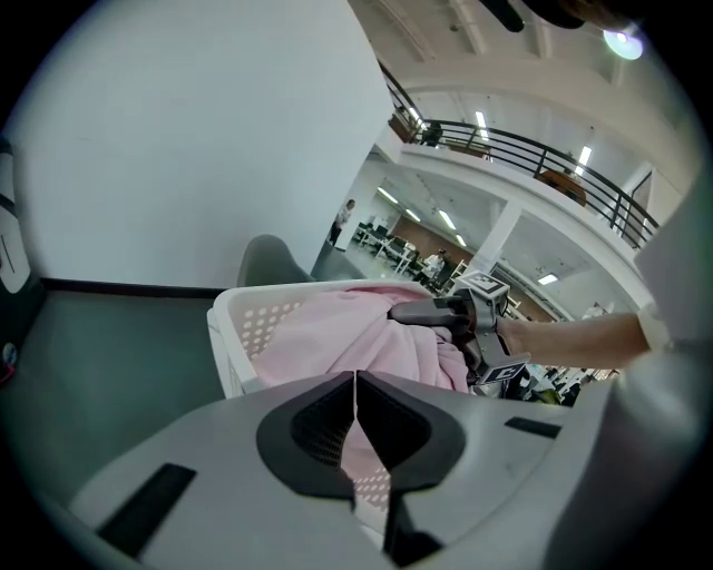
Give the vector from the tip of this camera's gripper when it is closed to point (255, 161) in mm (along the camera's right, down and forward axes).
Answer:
(-642, -845, 717)

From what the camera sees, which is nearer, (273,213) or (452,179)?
(273,213)

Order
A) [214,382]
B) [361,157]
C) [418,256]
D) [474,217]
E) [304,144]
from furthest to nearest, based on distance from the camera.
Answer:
[418,256] > [474,217] > [361,157] > [304,144] > [214,382]

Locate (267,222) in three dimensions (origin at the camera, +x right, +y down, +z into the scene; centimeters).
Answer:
(-65.7, -48.4, 112.9)

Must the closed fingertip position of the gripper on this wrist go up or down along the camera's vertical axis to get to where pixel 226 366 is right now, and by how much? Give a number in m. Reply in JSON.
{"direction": "down", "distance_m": 0.096}

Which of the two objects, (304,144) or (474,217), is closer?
(304,144)

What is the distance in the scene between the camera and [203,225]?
2.759ft

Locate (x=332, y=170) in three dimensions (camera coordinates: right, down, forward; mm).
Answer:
(-183, -910, 1161)

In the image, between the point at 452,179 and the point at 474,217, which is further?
the point at 474,217

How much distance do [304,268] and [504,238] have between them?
253.8 cm

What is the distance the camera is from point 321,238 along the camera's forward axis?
1501 millimetres

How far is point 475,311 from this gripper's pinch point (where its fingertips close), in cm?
15.1

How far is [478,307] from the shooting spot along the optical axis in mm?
176

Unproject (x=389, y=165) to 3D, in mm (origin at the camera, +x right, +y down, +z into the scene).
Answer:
(796, -2903, 3468)

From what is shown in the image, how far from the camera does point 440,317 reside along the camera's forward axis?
19.7 centimetres

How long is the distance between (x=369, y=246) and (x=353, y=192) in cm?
203.5

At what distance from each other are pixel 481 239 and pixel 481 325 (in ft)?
17.726

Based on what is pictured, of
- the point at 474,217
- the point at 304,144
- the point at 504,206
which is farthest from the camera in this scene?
the point at 474,217

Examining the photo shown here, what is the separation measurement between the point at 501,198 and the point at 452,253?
117.01 inches

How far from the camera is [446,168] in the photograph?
2.308 m

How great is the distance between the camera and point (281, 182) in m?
1.008

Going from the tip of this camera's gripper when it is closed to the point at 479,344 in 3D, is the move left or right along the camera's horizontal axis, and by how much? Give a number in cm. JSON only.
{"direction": "right", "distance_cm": 13.2}

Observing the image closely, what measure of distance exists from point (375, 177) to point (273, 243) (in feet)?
15.554

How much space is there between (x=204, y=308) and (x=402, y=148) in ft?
13.284

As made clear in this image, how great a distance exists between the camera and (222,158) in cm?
68.4

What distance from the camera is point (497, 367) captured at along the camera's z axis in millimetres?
145

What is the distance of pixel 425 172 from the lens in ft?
8.677
